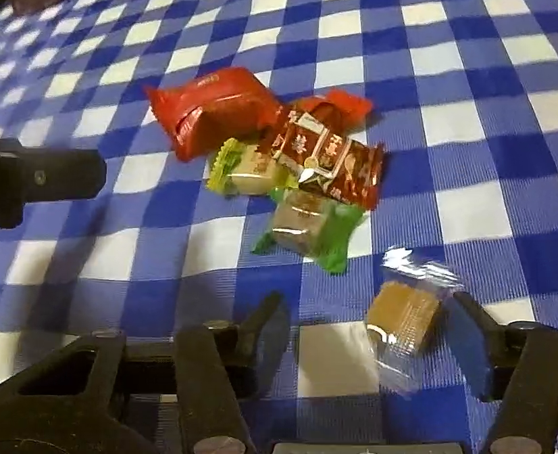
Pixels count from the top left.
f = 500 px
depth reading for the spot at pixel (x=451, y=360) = 15.4 cm.
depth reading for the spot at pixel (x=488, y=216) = 18.4 cm.
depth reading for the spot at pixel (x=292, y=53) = 29.7 cm.
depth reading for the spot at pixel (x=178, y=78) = 31.8 cm.
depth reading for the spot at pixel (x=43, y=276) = 23.6 cm.
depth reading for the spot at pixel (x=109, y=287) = 22.0 cm.
